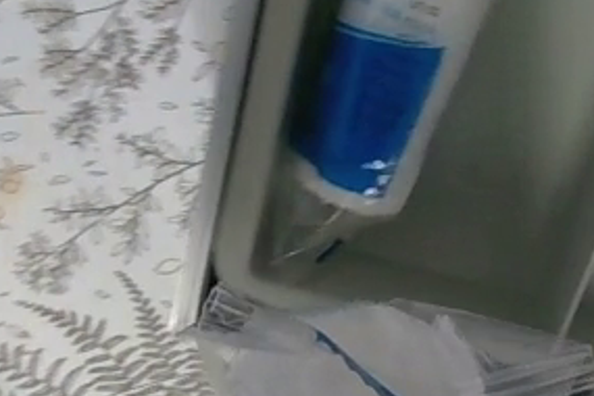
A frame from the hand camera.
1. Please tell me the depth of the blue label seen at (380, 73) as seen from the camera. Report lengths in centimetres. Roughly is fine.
Depth: 20 centimeters.
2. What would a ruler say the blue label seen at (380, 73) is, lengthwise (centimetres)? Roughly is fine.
3 centimeters end to end.
